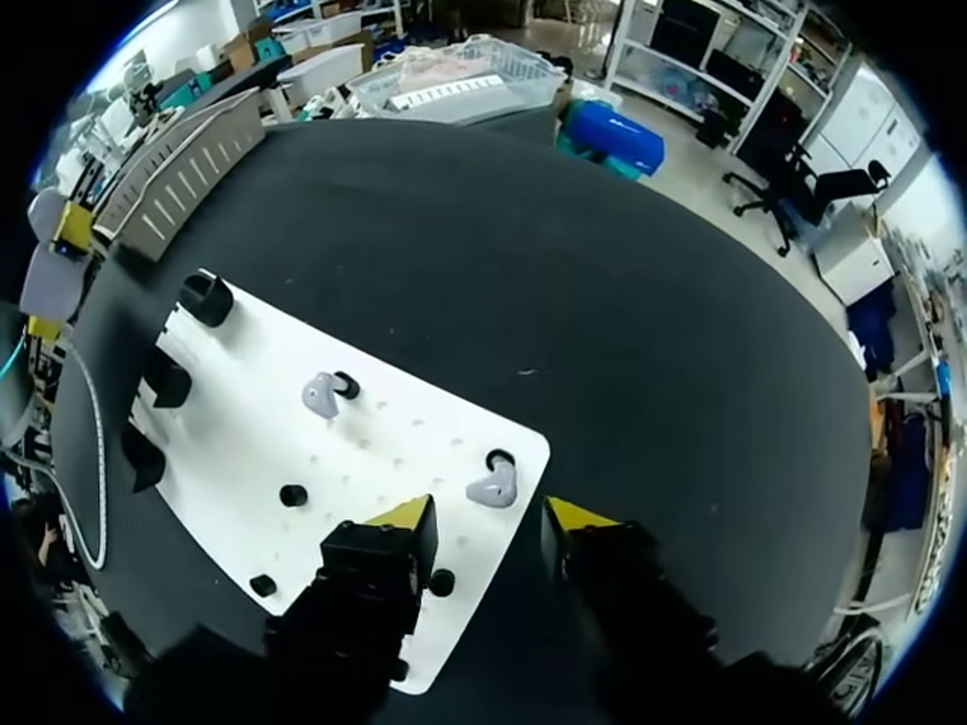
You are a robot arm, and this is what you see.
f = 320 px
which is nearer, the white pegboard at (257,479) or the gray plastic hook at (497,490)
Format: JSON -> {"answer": "gray plastic hook"}
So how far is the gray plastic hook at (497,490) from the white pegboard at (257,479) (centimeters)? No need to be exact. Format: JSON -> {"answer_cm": 13}
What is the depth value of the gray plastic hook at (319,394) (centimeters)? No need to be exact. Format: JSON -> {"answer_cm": 11}
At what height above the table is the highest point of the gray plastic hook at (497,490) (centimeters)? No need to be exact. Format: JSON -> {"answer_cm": 4}
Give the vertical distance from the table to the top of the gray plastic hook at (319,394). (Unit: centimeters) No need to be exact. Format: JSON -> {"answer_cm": 4}
